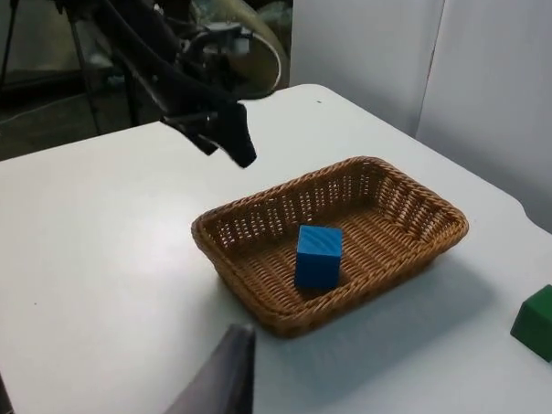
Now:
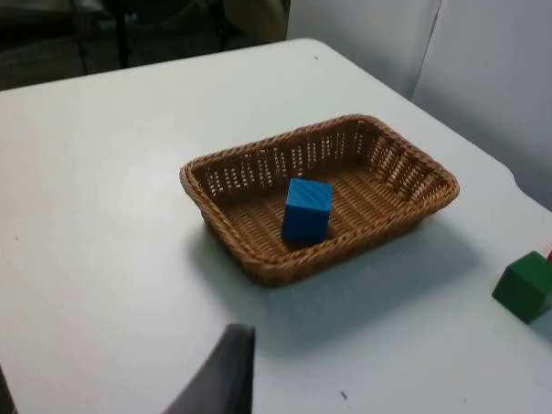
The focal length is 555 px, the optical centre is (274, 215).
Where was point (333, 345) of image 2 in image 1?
[352, 394]
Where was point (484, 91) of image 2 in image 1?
[487, 126]
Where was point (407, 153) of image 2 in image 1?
[414, 192]
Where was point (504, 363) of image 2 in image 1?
[528, 402]
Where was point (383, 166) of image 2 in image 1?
[391, 206]
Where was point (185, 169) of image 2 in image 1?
[196, 223]
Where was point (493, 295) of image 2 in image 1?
[512, 333]
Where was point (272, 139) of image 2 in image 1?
[280, 187]
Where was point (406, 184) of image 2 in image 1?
[415, 223]
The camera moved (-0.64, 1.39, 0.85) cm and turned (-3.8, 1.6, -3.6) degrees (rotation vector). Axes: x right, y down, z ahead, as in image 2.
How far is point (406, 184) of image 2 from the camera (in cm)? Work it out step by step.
Same point in image 1: (415, 223)
Lens distortion: small
With the camera's turn undone = (415, 223) rotated by (3.8, -1.6, 3.6) degrees = (399, 195)
Shift in y = 195 - 184 = 11 px
Pixels from centre = 195 - 215 = -20 px
Depth = (focal length × move down - pixels from centre × move ahead) / shift = (555 × 1.39 - (-20) × 0.85) / 11 = (771.45 - (-17)) / 11 = 788.45 / 11 = 71.7 cm
